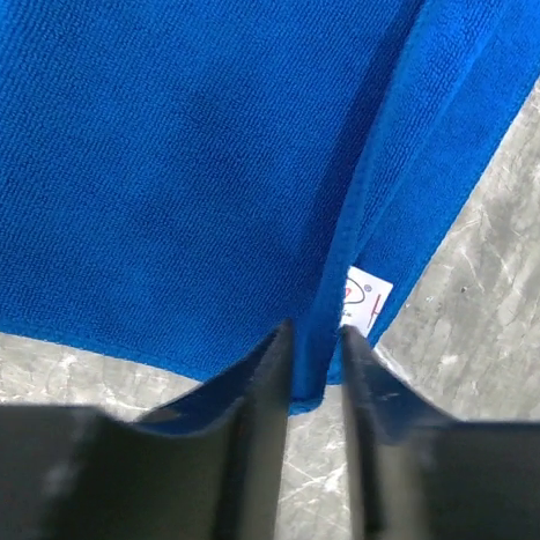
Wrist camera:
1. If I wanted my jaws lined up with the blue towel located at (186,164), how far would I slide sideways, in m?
0.039m left or so.
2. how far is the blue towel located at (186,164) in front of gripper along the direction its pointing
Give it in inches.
That'd be 1.2in.
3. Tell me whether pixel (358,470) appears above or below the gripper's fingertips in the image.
Pixel (358,470) appears below the gripper's fingertips in the image.
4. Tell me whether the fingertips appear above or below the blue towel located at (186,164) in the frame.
The fingertips appear below the blue towel located at (186,164) in the frame.
